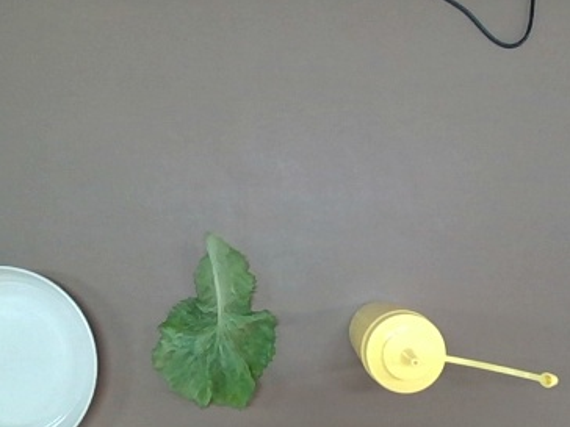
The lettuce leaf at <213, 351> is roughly 11.0 cm across.
